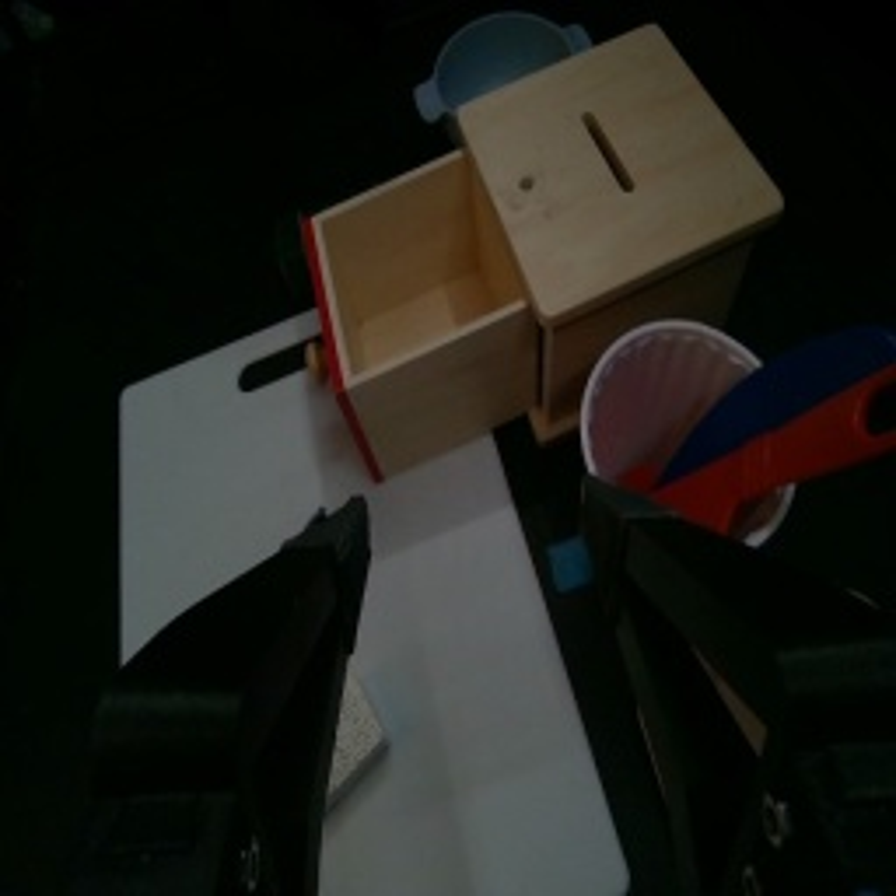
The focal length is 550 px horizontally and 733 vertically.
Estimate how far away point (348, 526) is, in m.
0.123
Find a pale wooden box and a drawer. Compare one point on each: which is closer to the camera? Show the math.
Pale wooden box: at (600, 194), depth ~ 32.1 cm
Drawer: at (376, 260), depth ~ 41.1 cm
Depths: 32.1 < 41.1
Closer to the camera: pale wooden box
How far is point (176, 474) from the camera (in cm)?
42.1
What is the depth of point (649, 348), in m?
0.283
